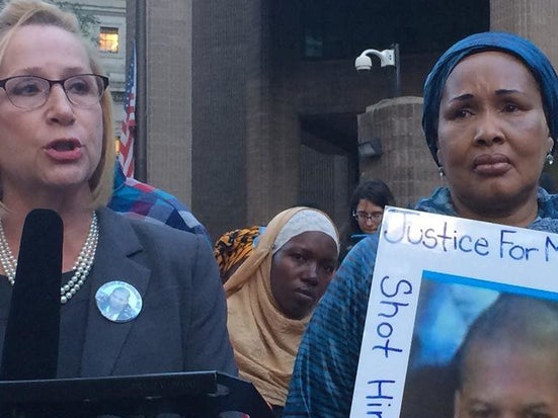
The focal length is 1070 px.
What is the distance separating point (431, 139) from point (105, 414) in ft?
3.48

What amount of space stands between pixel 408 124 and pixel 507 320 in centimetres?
1255

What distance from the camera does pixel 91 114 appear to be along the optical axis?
2.19m

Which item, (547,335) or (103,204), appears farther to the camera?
(103,204)

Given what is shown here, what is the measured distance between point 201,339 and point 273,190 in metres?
22.8

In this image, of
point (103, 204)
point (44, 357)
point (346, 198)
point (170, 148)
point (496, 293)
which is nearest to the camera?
point (44, 357)

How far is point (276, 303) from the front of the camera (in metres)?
4.22

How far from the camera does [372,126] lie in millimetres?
14912

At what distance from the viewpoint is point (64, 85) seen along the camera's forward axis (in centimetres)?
218

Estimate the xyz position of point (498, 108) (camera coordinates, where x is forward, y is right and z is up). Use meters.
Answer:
(2.10, 0.43, 0.20)

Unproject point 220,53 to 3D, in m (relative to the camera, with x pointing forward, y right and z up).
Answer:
(27.43, -1.50, 3.99)

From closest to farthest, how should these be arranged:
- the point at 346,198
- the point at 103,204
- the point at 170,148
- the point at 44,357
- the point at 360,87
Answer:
the point at 44,357 → the point at 103,204 → the point at 170,148 → the point at 360,87 → the point at 346,198

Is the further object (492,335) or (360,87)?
(360,87)

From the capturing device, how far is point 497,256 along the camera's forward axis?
6.46 feet

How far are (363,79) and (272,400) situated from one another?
72.2 ft

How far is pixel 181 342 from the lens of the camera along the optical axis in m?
2.12

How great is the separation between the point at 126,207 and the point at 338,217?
2906 centimetres

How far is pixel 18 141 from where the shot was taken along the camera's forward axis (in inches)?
85.6

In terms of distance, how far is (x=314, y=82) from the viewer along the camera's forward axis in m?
25.8

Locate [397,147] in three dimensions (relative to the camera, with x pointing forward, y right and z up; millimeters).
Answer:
(14249, 1580, 823)

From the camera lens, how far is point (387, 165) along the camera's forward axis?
14145mm

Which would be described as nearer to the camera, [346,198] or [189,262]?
[189,262]

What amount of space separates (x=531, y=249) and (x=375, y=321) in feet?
1.06
